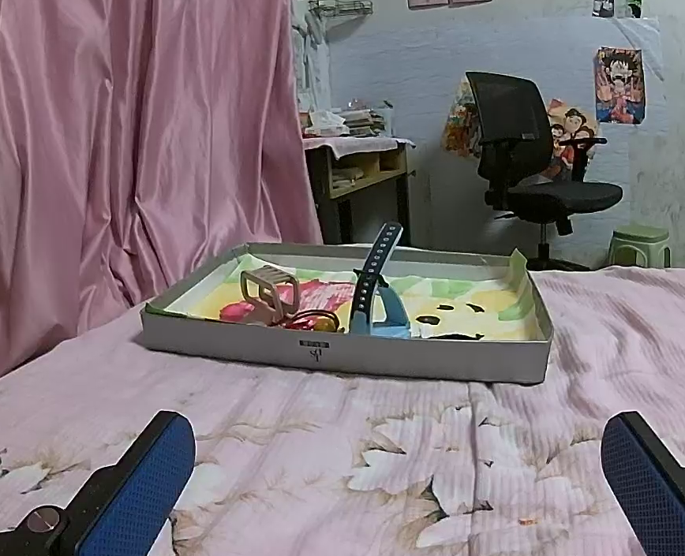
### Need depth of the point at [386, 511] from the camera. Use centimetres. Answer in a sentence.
Measured from the camera, the point at [386, 511] is 22.2 centimetres away.

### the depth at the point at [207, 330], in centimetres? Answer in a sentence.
From the viewpoint of this photo, the point at [207, 330] is 38.6 centimetres away.

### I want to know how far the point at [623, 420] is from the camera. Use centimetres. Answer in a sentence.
Looking through the camera, the point at [623, 420] is about 9.1 centimetres away.

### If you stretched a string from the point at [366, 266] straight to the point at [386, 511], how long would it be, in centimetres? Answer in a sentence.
The distance separating the point at [366, 266] and the point at [386, 511] is roughly 20.4 centimetres.

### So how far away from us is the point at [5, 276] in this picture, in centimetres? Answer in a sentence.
In camera coordinates, the point at [5, 276] has a depth of 49.9 centimetres.

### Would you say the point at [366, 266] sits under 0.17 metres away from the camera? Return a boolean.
false

